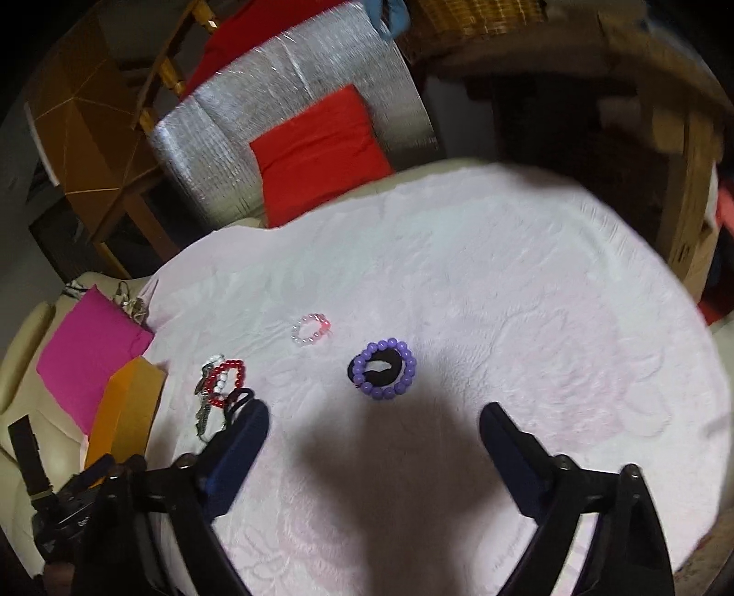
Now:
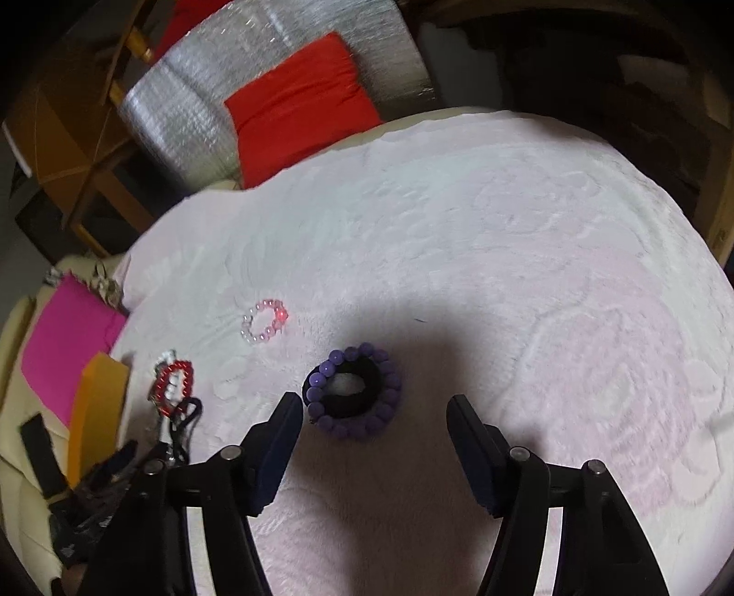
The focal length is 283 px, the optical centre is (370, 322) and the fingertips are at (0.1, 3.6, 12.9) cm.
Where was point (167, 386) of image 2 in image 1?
[217, 382]
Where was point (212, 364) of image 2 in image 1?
[264, 362]
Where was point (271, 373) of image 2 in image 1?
[319, 364]
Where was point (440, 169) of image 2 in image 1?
[441, 218]
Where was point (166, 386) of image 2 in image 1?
[216, 382]
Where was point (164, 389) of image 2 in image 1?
[213, 384]
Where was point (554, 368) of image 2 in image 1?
[518, 347]
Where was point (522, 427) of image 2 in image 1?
[497, 382]
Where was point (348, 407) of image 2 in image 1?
[381, 379]
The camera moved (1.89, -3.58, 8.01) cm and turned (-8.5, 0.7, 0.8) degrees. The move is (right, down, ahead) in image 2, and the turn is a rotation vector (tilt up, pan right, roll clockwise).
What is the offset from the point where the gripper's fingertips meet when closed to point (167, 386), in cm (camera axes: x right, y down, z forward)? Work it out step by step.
Same point in image 1: (217, 382)
Lens distortion: too large to triangulate
Depth ≈ 23.7 cm
Right of the camera ≈ -21.5 cm
Down from the camera ≈ 6.8 cm
Offset = (right, down, depth) − fingertips = (-21.5, 6.8, 23.7) − (0.1, 3.6, 12.9) = (-21.6, 3.2, 10.8) cm
Between the fingers? no
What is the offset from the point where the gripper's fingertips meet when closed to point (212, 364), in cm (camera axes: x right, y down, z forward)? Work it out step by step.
Same point in image 1: (264, 362)
Lens distortion: too large to triangulate
Depth ≈ 22.5 cm
Right of the camera ≈ -14.3 cm
Down from the camera ≈ 3.7 cm
Offset = (right, down, depth) − fingertips = (-14.3, 3.7, 22.5) − (0.1, 3.6, 12.9) = (-14.4, 0.1, 9.6) cm
Between the fingers? no
